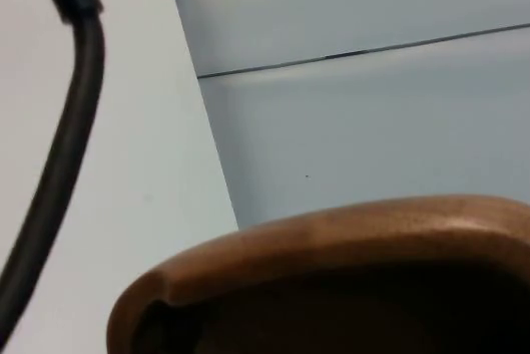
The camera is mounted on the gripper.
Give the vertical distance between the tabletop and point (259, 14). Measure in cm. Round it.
It's 7 cm up.

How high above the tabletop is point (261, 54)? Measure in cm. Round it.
It's 6 cm up.

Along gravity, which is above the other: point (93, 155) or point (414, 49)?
Point (414, 49) is higher.

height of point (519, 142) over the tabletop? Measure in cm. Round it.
It's 28 cm up.

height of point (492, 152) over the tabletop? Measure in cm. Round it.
It's 26 cm up.

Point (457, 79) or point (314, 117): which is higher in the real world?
It's point (457, 79).

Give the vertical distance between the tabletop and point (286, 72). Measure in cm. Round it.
It's 8 cm up.

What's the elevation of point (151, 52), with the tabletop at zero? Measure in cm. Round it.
It's 0 cm up.

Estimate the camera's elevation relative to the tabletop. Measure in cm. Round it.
The camera is at 37 cm.

